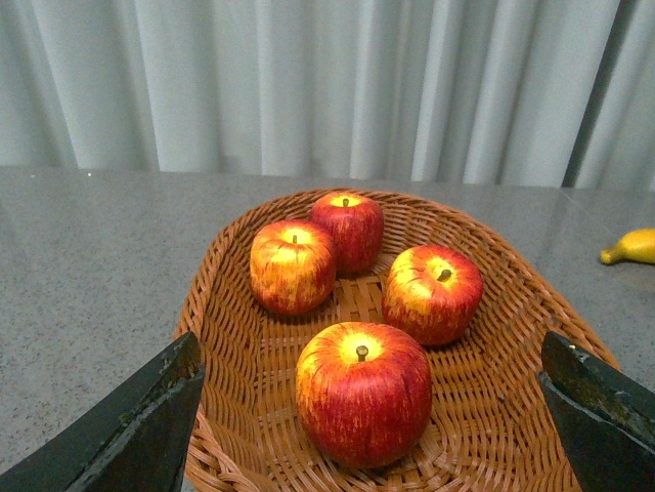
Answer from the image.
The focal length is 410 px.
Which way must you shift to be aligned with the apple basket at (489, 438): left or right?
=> right
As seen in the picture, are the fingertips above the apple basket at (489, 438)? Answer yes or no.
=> Yes.
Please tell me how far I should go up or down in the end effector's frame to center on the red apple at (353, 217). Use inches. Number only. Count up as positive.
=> -3.0
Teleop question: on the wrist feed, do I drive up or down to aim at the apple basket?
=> down
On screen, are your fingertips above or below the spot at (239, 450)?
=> Above.
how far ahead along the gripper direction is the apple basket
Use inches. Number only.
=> 2.9
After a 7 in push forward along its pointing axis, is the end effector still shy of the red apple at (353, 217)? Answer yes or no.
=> Yes.
